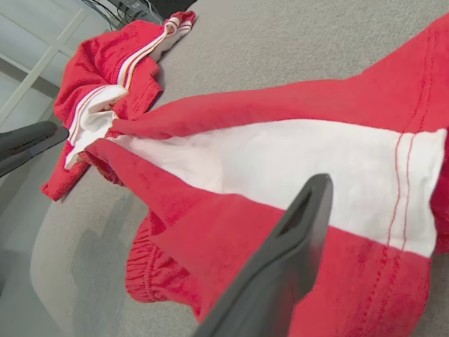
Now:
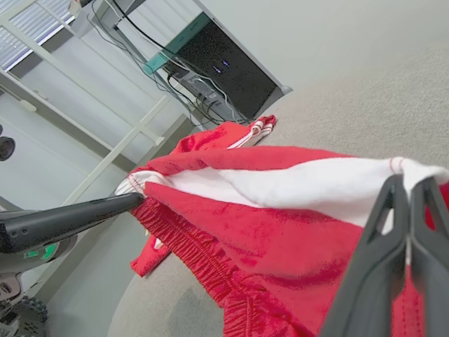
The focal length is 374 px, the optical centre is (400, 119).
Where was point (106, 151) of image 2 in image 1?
[22, 74]
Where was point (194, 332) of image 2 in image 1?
[112, 250]
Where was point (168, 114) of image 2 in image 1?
[88, 30]
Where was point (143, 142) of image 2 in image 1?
[62, 62]
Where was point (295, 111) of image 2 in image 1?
[217, 5]
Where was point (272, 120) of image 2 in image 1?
[190, 17]
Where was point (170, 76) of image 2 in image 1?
out of view
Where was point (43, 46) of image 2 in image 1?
out of view
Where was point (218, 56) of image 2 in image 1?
out of view
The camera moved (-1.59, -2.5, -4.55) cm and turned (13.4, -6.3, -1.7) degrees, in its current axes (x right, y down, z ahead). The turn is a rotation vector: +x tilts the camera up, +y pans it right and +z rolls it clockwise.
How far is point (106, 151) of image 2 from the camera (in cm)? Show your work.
Same point in image 1: (22, 74)
Lens distortion: too large to triangulate
Depth by eye ≈ 189.6 cm
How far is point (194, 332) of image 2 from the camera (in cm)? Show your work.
Same point in image 1: (112, 250)
Lens distortion: too large to triangulate
Depth by eye ≈ 32.0 cm
